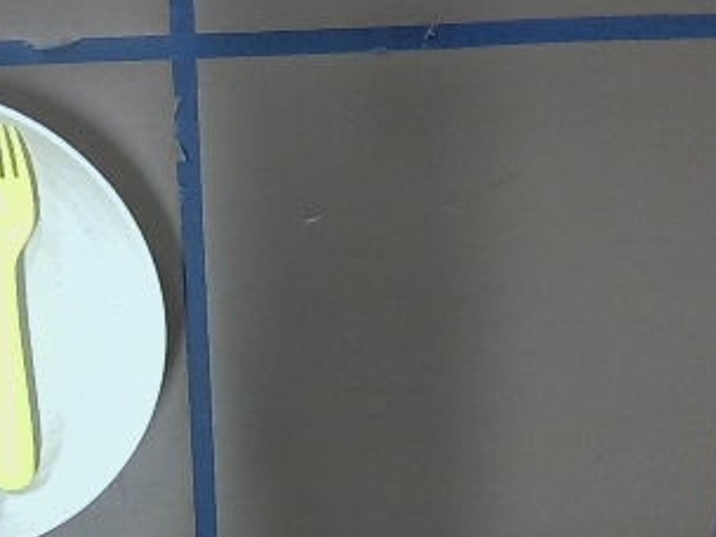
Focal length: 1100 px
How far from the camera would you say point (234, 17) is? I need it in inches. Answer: 17.4
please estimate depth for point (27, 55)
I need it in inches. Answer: 17.2
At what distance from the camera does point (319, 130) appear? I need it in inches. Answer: 18.0
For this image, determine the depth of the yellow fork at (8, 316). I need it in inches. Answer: 17.6
